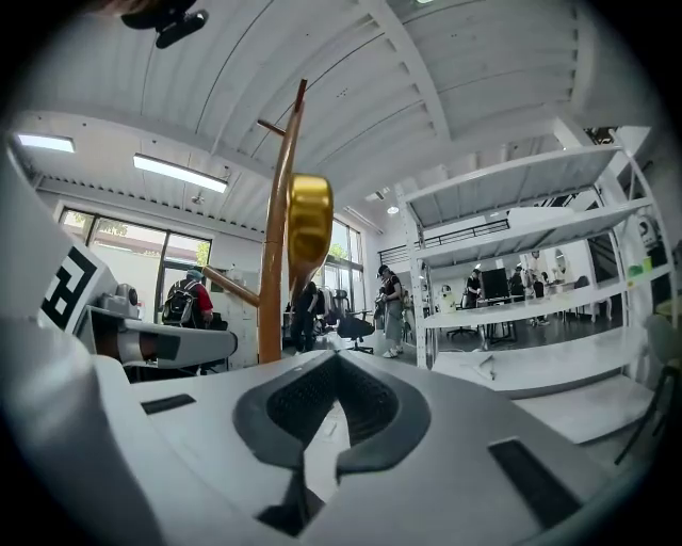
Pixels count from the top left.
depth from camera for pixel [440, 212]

Roughly 1.21 m.

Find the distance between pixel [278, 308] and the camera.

Roughly 0.22 m.

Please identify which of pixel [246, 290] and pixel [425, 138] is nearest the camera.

Pixel [246, 290].

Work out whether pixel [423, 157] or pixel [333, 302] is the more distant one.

Pixel [333, 302].

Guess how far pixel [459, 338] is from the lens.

Roughly 2.75 m.

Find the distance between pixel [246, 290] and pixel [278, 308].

Roughly 0.05 m.

